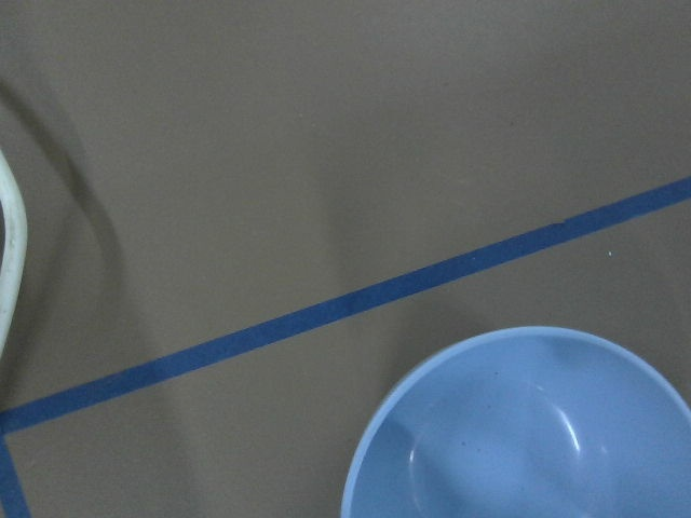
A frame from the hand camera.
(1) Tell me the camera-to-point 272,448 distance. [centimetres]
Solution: 21.8cm
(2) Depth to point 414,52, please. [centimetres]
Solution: 22.5cm
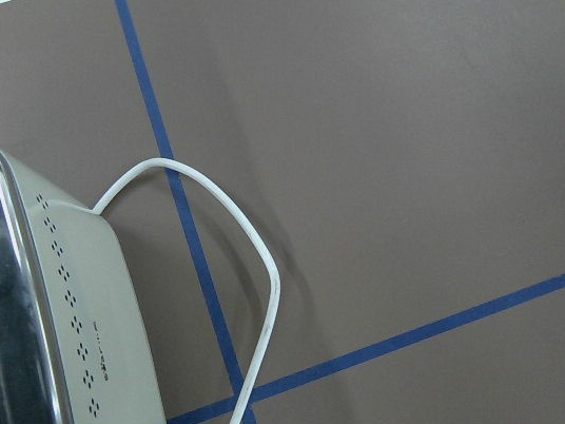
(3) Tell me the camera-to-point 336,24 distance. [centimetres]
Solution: 45.1cm
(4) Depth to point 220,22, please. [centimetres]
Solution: 45.1cm
